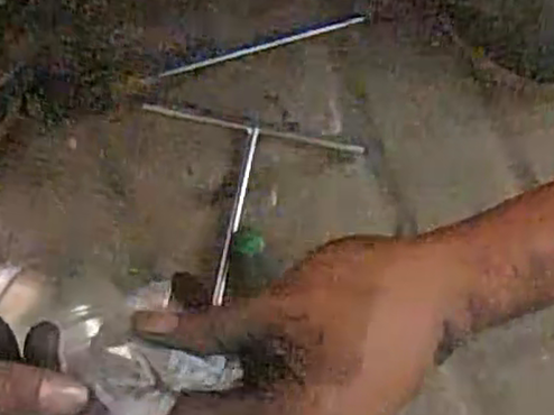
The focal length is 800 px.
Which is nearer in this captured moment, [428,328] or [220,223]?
[428,328]

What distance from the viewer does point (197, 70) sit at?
676mm

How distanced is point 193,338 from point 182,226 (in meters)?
0.328

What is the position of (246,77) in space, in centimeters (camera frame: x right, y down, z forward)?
(-2.6, -10.7, 68.0)

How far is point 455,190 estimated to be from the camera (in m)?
0.674

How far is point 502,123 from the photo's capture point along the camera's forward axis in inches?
26.78

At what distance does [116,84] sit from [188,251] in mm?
148

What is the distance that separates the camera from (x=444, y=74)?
0.686 meters

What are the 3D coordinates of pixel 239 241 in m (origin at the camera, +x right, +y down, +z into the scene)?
(-0.031, 0.028, 0.651)

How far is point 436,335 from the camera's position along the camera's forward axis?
320mm

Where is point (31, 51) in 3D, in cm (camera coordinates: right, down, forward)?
(-18.9, -12.0, 62.5)

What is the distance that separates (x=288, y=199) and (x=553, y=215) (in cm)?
36.9

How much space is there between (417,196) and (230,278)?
172 mm

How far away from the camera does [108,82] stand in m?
0.654

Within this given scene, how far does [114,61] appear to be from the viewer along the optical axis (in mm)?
657

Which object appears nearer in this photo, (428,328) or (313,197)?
(428,328)

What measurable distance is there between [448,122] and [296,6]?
6.31 inches

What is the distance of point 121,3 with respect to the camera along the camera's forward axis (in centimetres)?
65.5

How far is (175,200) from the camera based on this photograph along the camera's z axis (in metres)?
0.661

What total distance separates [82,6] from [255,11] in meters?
0.141
